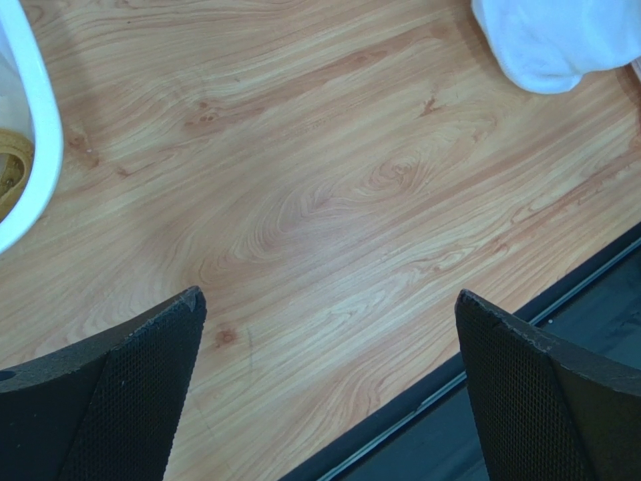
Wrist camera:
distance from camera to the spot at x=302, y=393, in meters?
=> It's about 0.338 m away.
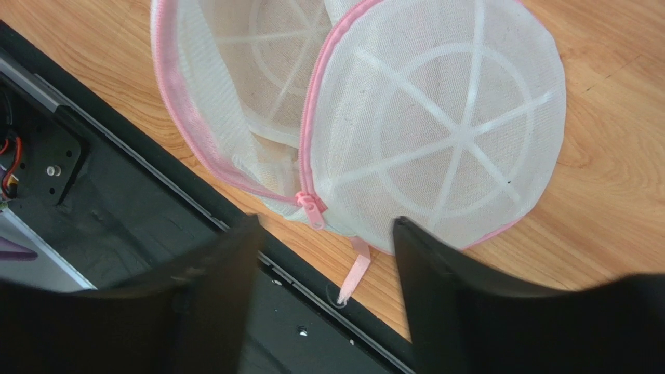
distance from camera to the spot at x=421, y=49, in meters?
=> It's about 0.164 m away.
